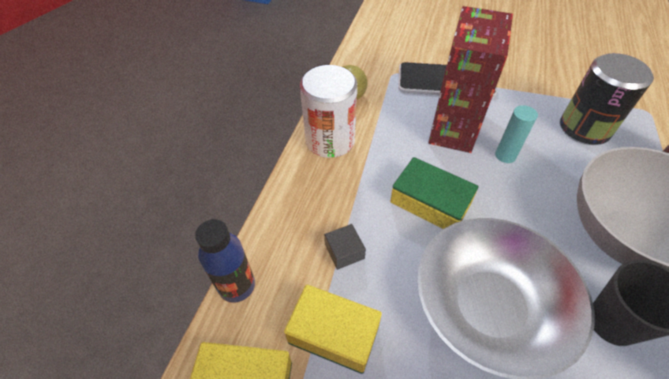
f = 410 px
From where the picture was taken, the bowl near (506, 298) is about forty-five centimetres away.
The can near (329, 110) appears at a camera distance of fifty-one centimetres.
In this image, the depth of the sponge near (333, 328) is roughly forty centimetres.
The image puts the cup near (640, 297) at a depth of forty-three centimetres.
Between the point at (15, 85) and the point at (173, 336), the one lying at greater depth is the point at (15, 85).
Between the point at (611, 294) and the point at (102, 35), the lens is nearest to the point at (611, 294).
For the point at (5, 311) versus the point at (422, 300), the deeper object is the point at (5, 311).
The z-distance from the camera to the point at (427, 192) is fifty centimetres.
